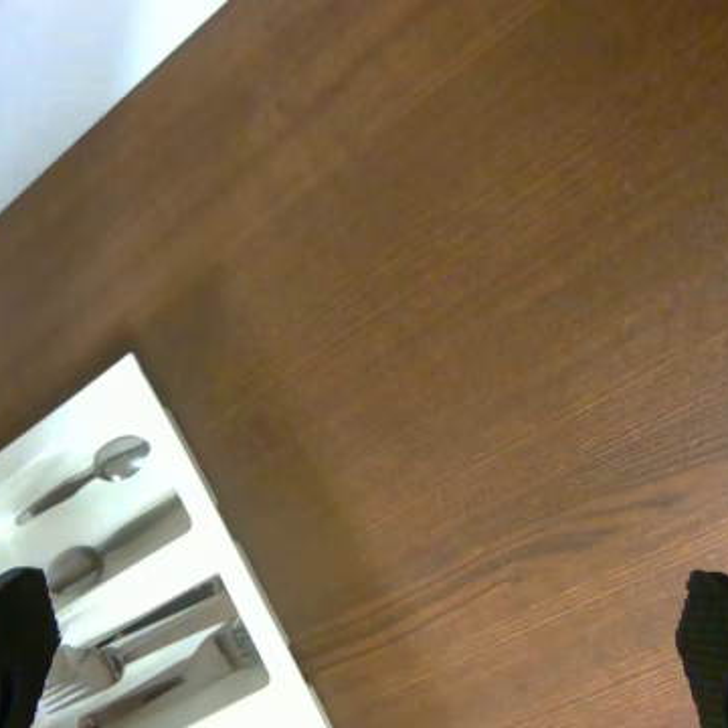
Camera distance of the spoon located at x=116, y=464? I need it in centimeters. Digits only.
46.5
Which way must you shift to be aligned with the spoon located at x=116, y=464: left or right?
left
